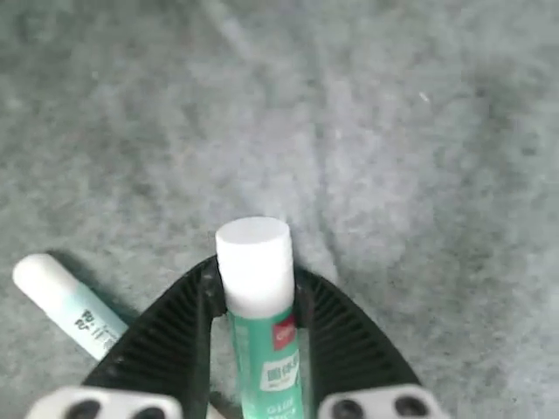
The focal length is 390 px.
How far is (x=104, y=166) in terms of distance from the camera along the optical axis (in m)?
0.116

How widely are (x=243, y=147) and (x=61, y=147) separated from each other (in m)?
0.052

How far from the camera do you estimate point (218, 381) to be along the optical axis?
0.146 m

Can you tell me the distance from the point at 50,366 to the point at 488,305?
15.1 centimetres

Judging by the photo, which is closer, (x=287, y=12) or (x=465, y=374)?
(x=287, y=12)

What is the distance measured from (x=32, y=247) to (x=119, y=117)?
0.168 ft

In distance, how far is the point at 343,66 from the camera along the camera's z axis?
0.354 feet

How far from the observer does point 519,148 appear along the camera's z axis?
0.382 feet

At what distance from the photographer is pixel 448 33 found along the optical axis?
0.347 ft

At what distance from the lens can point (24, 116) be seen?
109mm

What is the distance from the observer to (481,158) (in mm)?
117

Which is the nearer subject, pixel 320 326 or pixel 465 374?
pixel 320 326

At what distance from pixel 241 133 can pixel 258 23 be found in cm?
2.9

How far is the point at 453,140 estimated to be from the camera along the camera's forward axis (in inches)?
4.55

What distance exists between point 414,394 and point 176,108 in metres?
0.091

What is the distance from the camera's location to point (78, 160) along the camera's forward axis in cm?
11.5

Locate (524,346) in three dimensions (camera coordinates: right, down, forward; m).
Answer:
(0.082, 0.048, 0.137)

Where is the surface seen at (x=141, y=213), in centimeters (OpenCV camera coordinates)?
(-4.5, 0.1, 12.1)

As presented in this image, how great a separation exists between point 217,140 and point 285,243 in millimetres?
37

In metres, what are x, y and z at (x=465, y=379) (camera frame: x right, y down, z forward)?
(0.064, 0.061, 0.142)
